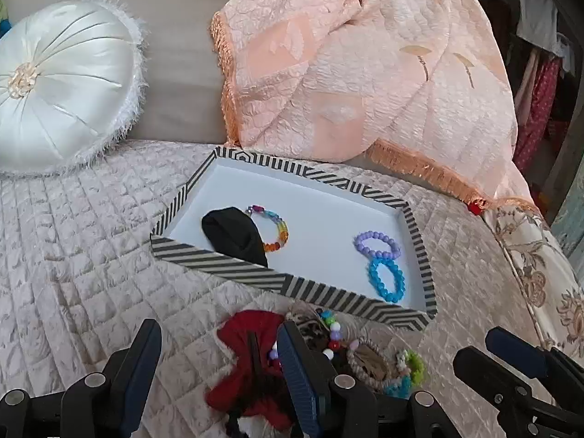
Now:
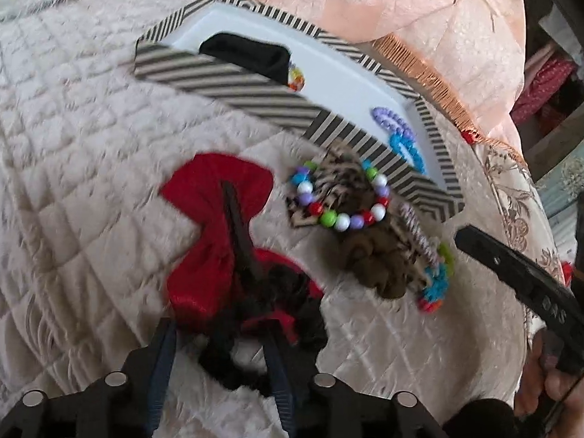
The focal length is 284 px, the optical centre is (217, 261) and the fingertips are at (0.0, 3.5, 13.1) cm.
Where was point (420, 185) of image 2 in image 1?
[386, 310]
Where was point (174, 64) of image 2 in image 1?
[178, 251]
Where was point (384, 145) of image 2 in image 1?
[344, 289]
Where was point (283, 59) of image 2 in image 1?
[253, 238]
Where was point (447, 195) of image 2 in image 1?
[416, 311]
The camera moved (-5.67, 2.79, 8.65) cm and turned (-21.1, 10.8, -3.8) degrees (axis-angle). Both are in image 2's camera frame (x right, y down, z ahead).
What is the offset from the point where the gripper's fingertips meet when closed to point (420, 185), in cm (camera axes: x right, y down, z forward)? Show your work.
Same point in image 1: (386, 310)
Lens distortion: too large to triangulate
Depth by eye ≈ 19.8 cm
Right of the camera ≈ 18.0 cm
Down from the camera ≈ -6.7 cm
Offset = (right, down, depth) - fingertips = (18.0, -6.7, 19.8) - (0.0, 3.5, 13.1) = (18.0, -10.2, 6.7) cm
Between the fingers? no
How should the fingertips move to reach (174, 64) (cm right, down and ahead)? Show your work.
Same point in image 1: (178, 251)
Lens distortion: too large to triangulate
Depth by eye ≈ 17.1 cm
Right of the camera ≈ -3.2 cm
Down from the camera ≈ -14.6 cm
Offset = (right, down, depth) - fingertips = (-3.2, -14.6, 17.1) - (0.0, 3.5, 13.1) = (-3.2, -18.1, 4.0) cm
Between the fingers? no
